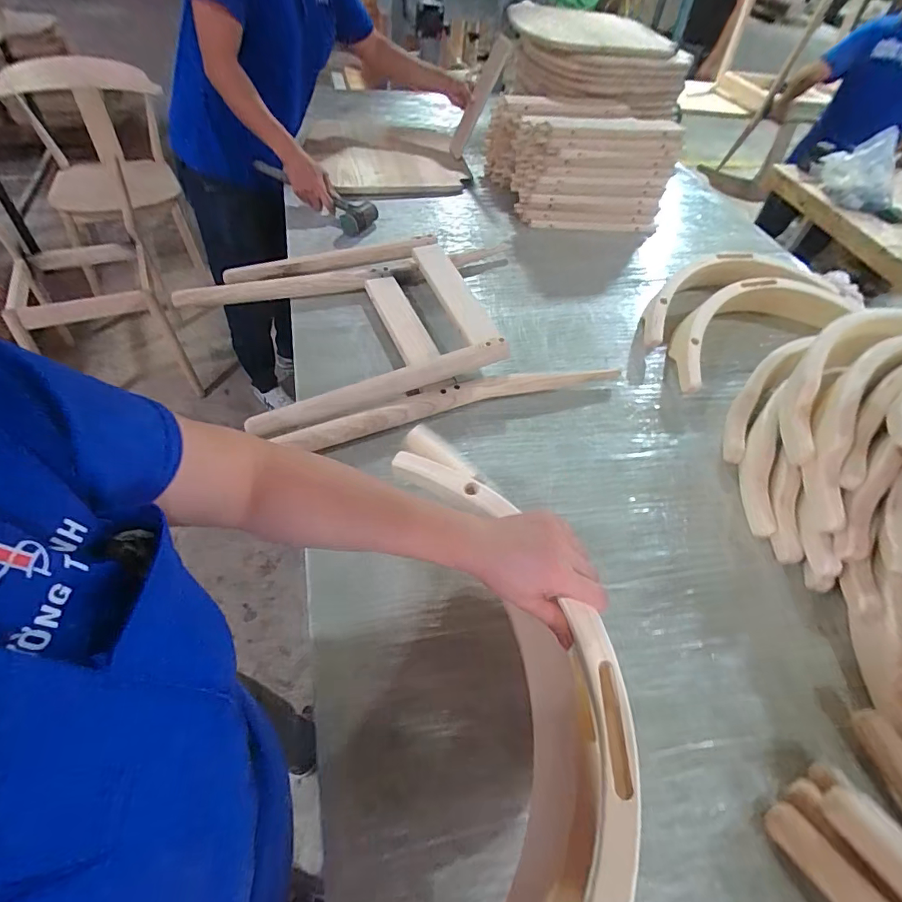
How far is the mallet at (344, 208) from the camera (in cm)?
103.9
